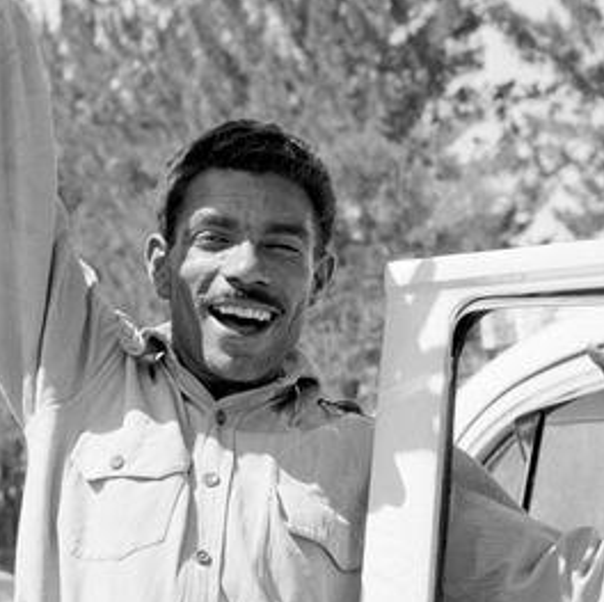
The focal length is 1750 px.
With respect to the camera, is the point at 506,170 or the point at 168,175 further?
the point at 506,170

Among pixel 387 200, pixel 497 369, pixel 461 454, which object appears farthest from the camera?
pixel 387 200

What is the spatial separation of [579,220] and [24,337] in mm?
9626

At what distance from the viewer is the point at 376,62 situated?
42.4ft

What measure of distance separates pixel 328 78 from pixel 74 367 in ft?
33.7

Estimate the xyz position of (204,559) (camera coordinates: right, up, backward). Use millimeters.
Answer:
(-135, -361, -2453)

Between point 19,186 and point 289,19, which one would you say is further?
point 289,19

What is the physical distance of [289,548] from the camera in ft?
8.05

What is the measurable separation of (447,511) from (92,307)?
667 millimetres

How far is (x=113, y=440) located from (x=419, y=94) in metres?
10.4

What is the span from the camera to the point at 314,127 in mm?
12589

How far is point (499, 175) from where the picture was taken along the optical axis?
12329 millimetres

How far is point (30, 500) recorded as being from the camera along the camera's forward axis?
2546mm

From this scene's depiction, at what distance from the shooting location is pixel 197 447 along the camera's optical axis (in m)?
2.58

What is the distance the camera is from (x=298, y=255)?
105 inches

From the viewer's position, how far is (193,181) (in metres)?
2.69

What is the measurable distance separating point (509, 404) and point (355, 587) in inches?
29.2

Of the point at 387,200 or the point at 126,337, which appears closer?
the point at 126,337

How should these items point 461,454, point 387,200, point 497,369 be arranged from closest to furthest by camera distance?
point 461,454
point 497,369
point 387,200

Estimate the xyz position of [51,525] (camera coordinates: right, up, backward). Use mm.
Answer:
(-355, -319, -2515)

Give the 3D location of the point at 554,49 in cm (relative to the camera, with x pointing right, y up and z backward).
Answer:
(183, 183, -1267)

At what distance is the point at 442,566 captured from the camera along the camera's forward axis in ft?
7.70

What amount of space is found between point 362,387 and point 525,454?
5872 mm
